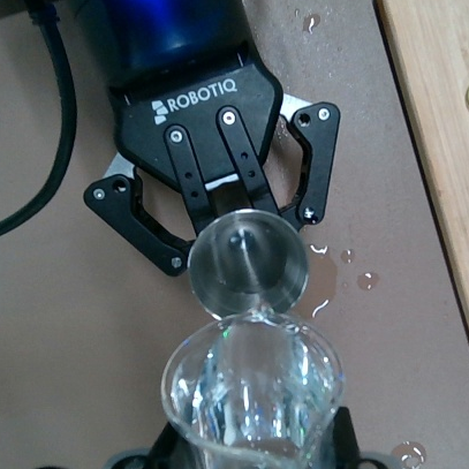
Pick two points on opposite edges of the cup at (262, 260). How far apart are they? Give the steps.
Real size: about 4.5 cm
Opposite edges: (187, 266), (307, 257)
Size in the image = sqrt((307 - 187)^2 + (266 - 257)^2) = 120 px
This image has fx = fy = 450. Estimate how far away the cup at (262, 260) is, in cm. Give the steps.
Depth = focal length * real size / size in the image = 450 * 4.5 / 120 = 16.9 cm
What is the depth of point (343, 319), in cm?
30.4
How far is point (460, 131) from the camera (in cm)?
26.4
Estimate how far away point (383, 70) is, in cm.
27.4
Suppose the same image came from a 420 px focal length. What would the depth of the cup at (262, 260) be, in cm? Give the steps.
Depth = focal length * real size / size in the image = 420 * 4.5 / 120 = 15.8 cm
